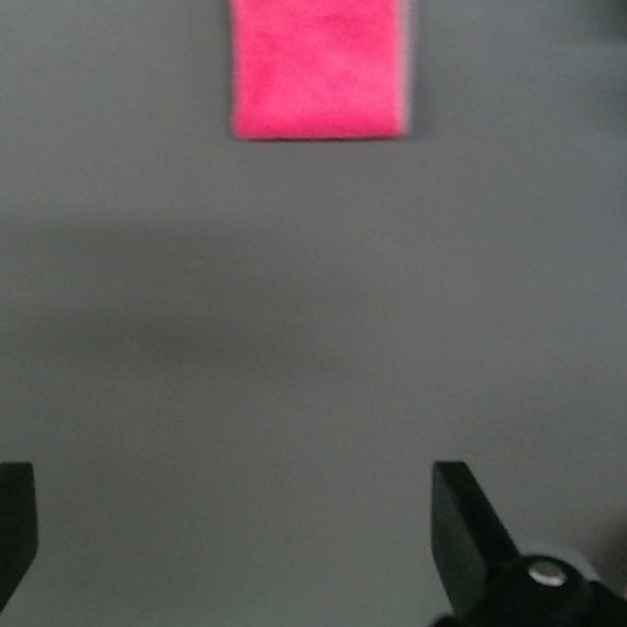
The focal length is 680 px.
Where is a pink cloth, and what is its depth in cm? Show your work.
Pixel: (320, 35)
Endpoints: (234, 48), (409, 48)
Apparent span = 409 - 234 = 175 px
Physical span ≈ 12.0 cm
Depth = focal length * physical span / apparent span = 680 * 12.0 / 175 = 46.6 cm
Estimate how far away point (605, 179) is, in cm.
47.6
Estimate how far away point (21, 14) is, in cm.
50.6
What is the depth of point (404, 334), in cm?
52.6
